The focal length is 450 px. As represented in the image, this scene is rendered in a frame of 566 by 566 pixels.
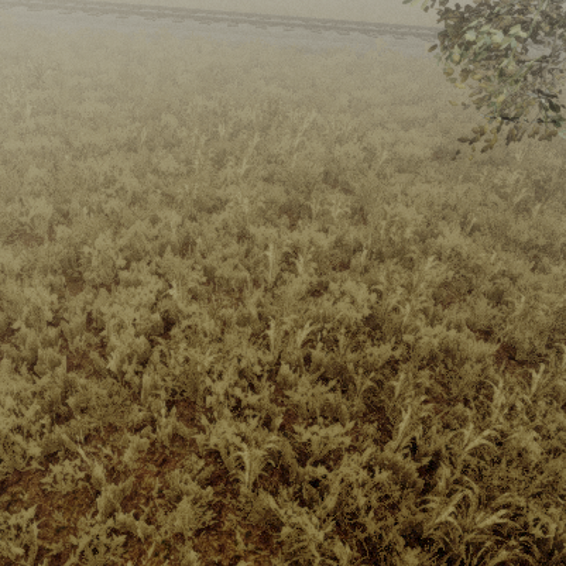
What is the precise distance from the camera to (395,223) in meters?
6.60

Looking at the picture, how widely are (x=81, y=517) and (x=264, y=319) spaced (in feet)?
9.16

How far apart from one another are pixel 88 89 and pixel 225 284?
26.8 feet

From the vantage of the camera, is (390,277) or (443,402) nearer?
(443,402)

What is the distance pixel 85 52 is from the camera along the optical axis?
41.2 feet

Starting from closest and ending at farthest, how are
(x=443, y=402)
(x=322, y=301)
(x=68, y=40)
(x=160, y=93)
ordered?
(x=443, y=402)
(x=322, y=301)
(x=160, y=93)
(x=68, y=40)

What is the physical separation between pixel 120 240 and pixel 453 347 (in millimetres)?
4261

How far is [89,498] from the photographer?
381cm

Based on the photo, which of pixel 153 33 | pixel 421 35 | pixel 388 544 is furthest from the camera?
pixel 421 35

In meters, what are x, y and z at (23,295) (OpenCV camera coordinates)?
(-2.80, 0.13, 4.58)

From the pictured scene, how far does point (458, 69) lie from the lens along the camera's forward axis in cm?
1592

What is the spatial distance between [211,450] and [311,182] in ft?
18.0

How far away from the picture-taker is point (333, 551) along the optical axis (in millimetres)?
3354

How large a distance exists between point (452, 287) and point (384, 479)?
11.6ft

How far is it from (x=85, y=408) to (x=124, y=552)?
4.58 feet

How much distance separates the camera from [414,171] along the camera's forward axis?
9.30 metres

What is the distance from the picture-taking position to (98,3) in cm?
1726

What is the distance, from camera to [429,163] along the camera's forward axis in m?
9.46

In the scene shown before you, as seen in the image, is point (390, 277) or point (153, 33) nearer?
point (390, 277)

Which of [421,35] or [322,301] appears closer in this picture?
[322,301]

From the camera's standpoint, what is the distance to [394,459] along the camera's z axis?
4336 mm

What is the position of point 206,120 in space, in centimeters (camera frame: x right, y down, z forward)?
(-174, -369, 981)

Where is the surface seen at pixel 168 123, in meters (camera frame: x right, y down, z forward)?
(-2.42, -3.38, 9.05)
